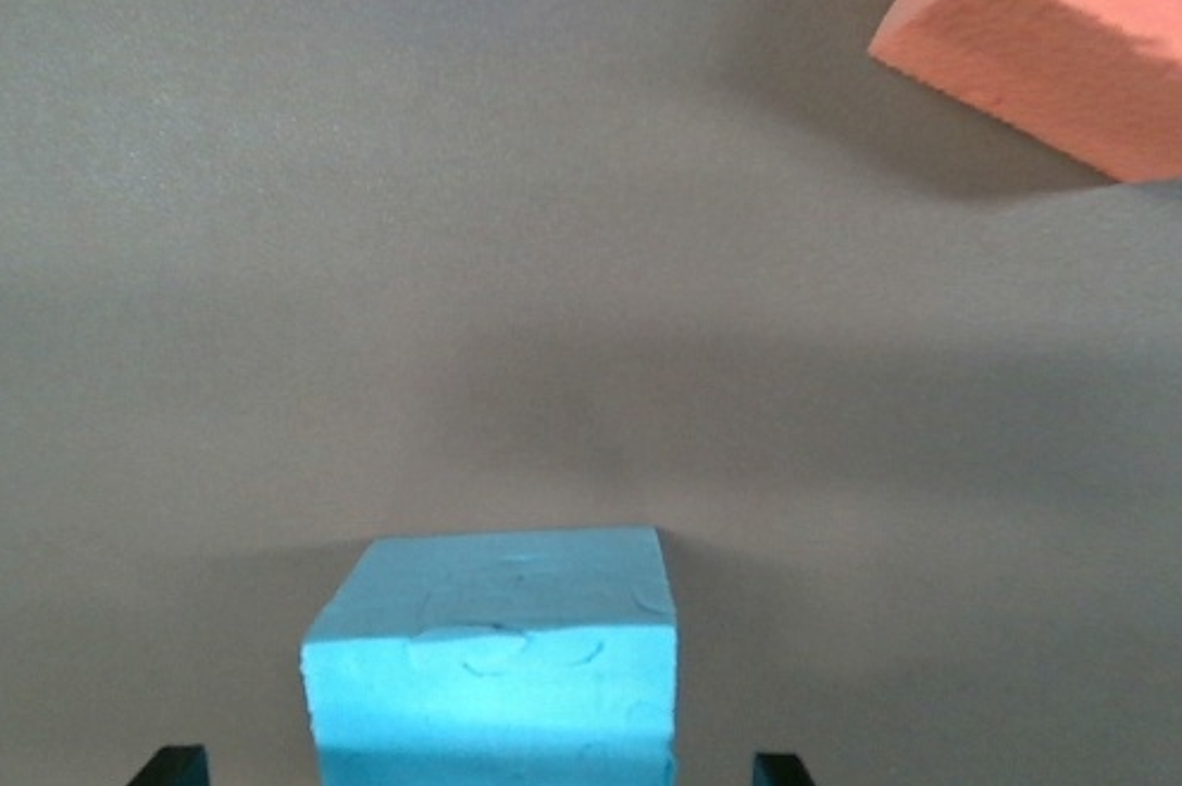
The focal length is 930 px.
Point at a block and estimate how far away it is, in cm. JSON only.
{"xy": [487, 672], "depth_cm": 14.9}
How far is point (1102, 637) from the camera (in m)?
0.203
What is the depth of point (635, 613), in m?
0.154
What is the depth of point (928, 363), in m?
0.195
